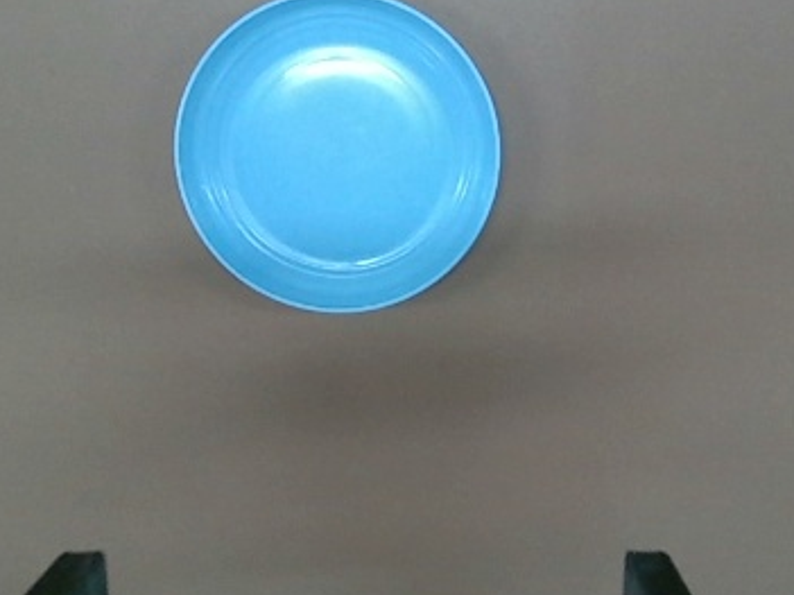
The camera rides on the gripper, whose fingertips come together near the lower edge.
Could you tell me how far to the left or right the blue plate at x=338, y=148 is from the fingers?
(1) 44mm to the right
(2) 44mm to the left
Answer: 2
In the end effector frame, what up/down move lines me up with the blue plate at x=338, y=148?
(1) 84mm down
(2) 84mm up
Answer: 2
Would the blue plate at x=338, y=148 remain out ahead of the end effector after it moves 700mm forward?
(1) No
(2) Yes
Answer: 1
